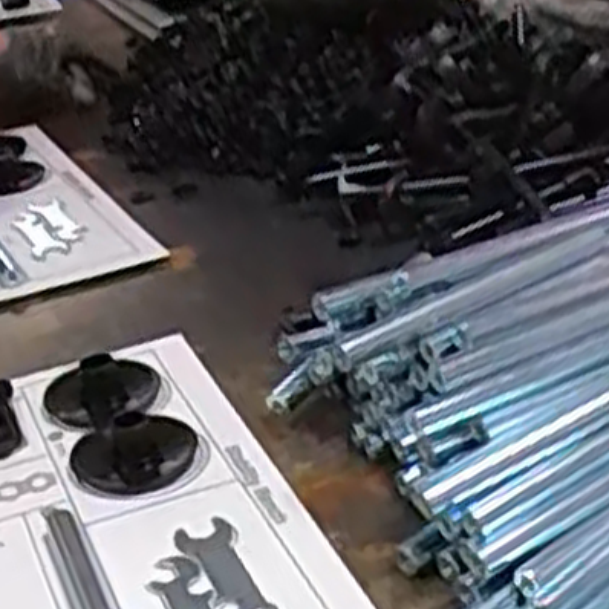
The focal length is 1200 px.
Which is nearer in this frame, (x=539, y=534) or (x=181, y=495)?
(x=539, y=534)

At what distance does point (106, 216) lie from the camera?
40.18 inches

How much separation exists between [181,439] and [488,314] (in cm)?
18.7

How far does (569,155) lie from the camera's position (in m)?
0.952

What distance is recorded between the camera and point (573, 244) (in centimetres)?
66.9

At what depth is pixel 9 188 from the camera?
1.099 m

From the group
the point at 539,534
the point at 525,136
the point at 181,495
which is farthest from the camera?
the point at 525,136

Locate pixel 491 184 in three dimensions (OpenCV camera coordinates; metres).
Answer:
(0.139, -0.088, 0.924)

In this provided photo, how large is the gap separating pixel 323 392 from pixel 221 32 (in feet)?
1.907

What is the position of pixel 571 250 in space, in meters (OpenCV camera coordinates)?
(0.143, -0.028, 0.665)

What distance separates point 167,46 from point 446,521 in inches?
33.56

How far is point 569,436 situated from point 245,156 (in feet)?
1.930

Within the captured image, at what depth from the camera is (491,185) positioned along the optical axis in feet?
3.029

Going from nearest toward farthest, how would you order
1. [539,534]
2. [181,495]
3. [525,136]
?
1. [539,534]
2. [181,495]
3. [525,136]

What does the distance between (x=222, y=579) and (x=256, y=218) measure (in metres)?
0.487

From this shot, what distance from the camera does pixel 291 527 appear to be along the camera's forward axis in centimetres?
61.4

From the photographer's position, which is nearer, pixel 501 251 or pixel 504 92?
pixel 501 251

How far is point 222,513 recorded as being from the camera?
0.624 metres

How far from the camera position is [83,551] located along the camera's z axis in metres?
0.601

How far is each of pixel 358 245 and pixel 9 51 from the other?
1.802 ft

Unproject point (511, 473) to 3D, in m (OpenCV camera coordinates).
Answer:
(0.096, 0.079, 0.564)

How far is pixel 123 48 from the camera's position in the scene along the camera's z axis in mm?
1421

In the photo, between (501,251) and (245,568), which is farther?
(501,251)
